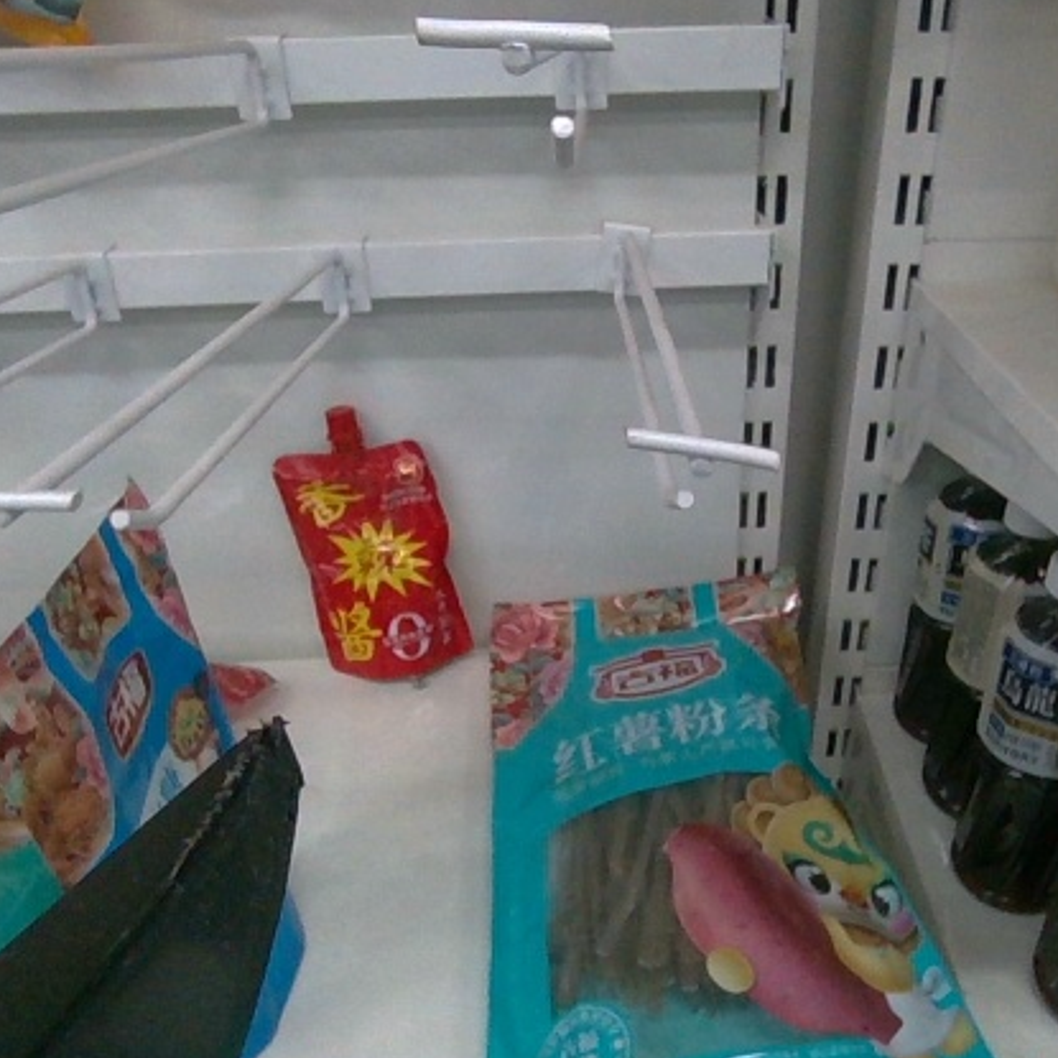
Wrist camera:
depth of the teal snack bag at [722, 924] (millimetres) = 433
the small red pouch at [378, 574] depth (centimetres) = 63.1
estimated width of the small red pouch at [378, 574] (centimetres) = 9.0
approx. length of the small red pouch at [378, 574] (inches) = 7.0
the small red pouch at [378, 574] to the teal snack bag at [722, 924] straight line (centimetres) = 31.1
